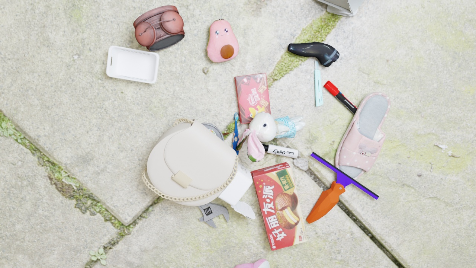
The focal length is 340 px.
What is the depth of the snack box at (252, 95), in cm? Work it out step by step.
Opposite edges: (243, 75), (248, 123)
Actual size across the view ≈ 13.5 cm
Size in pixels = √((248 - 243)² + (123 - 75)²) = 48 px
Depth = focal length × actual size / size in pixels = 340 × 13.5 / 48 = 95.6 cm
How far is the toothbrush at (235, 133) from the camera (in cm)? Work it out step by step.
Opposite edges: (237, 112), (236, 154)
Actual size across the view ≈ 11.9 cm
Size in pixels = √((237 - 236)² + (154 - 112)²) = 42 px
Depth = focal length × actual size / size in pixels = 340 × 11.9 / 42 = 96.3 cm
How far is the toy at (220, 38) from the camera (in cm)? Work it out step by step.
Opposite edges: (222, 19), (222, 62)
Actual size across the view ≈ 11.5 cm
Size in pixels = 62 - 19 = 43 px
Depth = focal length × actual size / size in pixels = 340 × 11.5 / 43 = 90.9 cm
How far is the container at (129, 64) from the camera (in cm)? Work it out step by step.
Opposite edges: (106, 61), (158, 69)
Actual size across the view ≈ 13.8 cm
Size in pixels = √((158 - 106)² + (69 - 61)²) = 53 px
Depth = focal length × actual size / size in pixels = 340 × 13.8 / 53 = 88.5 cm
